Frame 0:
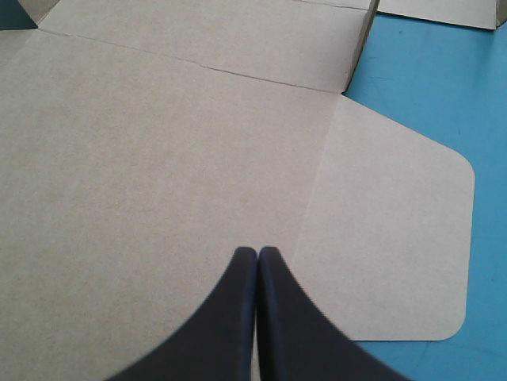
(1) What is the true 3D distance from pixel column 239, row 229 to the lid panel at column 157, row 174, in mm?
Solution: 71
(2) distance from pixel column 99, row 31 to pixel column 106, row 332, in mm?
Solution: 254
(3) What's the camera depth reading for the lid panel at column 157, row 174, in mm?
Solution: 271
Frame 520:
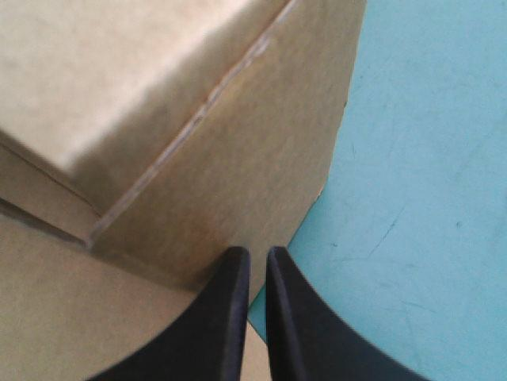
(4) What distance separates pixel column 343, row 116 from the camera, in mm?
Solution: 263
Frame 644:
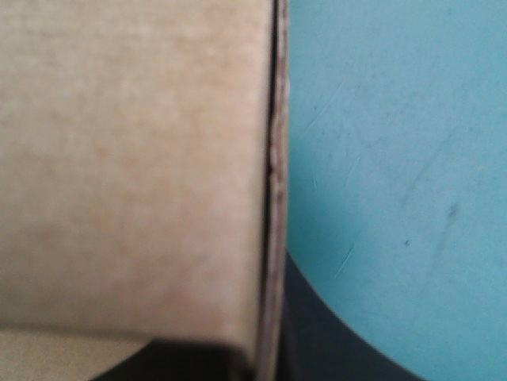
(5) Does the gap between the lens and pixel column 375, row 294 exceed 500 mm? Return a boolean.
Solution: False
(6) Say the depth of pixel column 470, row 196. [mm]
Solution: 265
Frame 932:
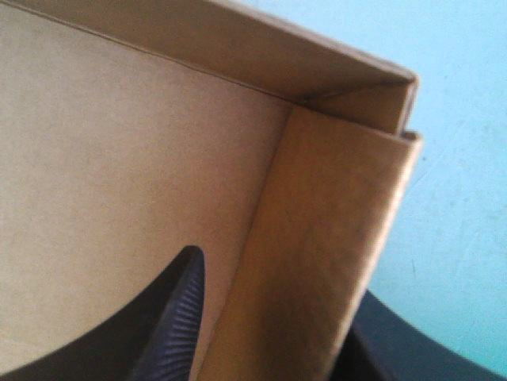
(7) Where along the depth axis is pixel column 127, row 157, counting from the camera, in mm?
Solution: 176
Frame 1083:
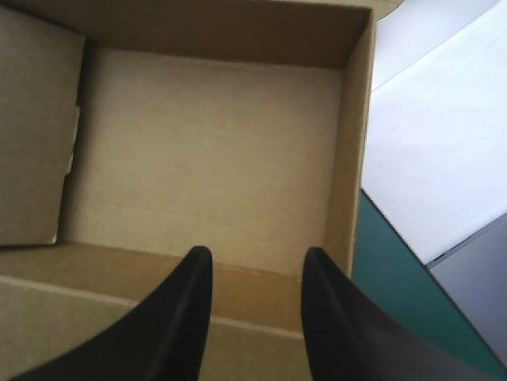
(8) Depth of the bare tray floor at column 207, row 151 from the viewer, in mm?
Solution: 335
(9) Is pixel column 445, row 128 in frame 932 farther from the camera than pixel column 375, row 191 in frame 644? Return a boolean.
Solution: False
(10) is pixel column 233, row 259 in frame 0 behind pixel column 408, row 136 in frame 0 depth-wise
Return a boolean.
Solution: False
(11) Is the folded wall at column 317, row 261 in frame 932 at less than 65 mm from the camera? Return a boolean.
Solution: False
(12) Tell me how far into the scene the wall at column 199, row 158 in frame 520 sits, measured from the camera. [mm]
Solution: 80
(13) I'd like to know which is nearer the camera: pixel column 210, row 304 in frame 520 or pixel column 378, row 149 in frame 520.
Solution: pixel column 210, row 304 in frame 520
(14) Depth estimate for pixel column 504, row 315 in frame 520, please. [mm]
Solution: 212
